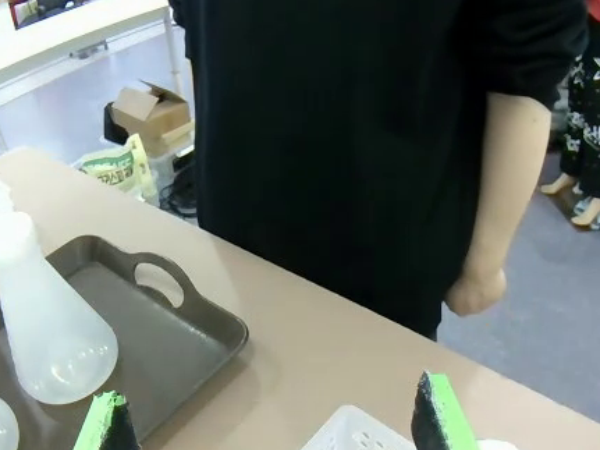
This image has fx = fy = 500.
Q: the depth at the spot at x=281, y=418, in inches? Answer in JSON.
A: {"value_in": 15.9}
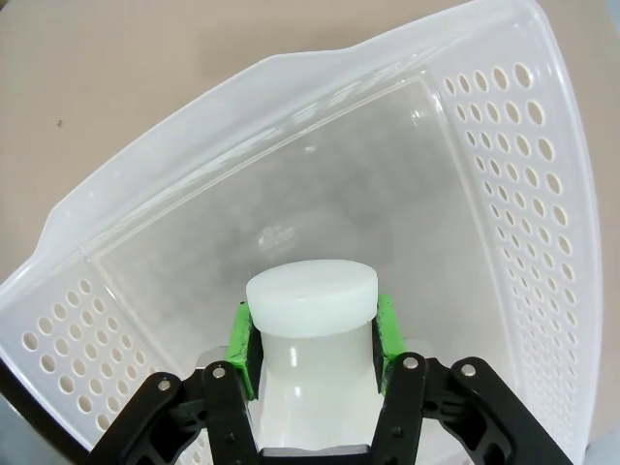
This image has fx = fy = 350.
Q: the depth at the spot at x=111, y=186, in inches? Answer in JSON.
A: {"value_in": 3.1}
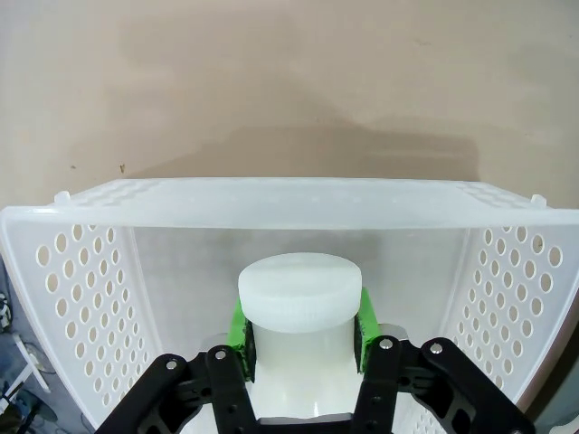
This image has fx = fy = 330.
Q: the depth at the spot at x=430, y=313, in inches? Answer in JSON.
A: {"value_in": 7.1}
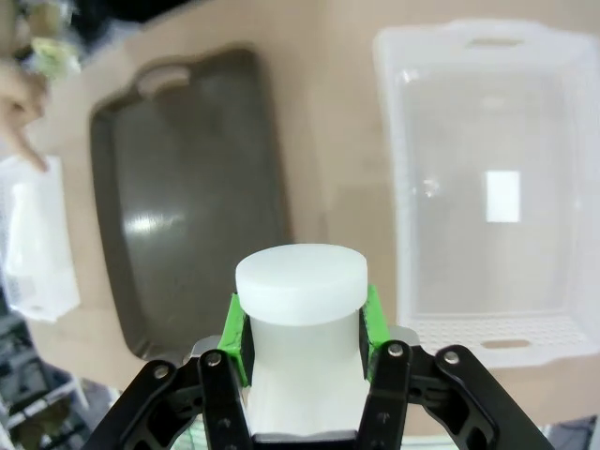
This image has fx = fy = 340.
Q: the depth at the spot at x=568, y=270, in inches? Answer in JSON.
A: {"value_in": 11.3}
